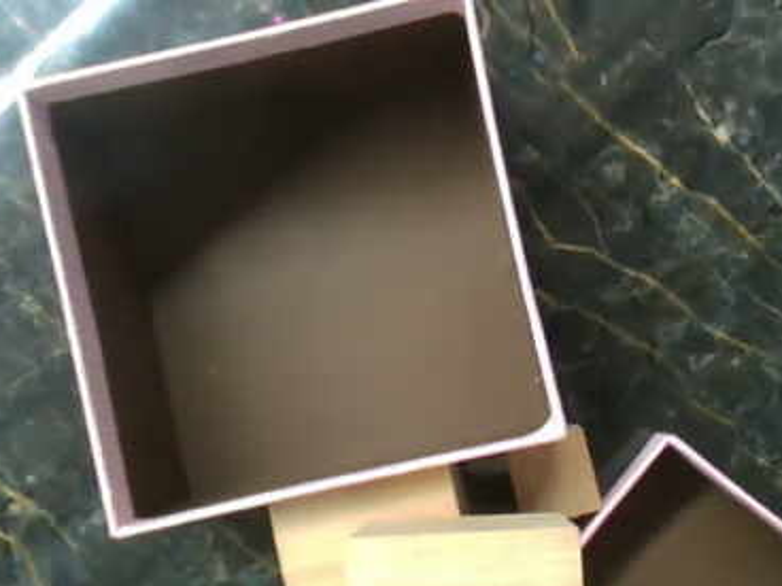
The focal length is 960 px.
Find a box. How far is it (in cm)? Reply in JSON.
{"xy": [309, 342], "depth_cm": 36.6}
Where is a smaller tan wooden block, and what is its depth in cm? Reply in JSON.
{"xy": [317, 521], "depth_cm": 31.0}
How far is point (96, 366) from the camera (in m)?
0.308
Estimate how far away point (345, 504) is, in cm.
30.9
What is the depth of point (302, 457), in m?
0.365
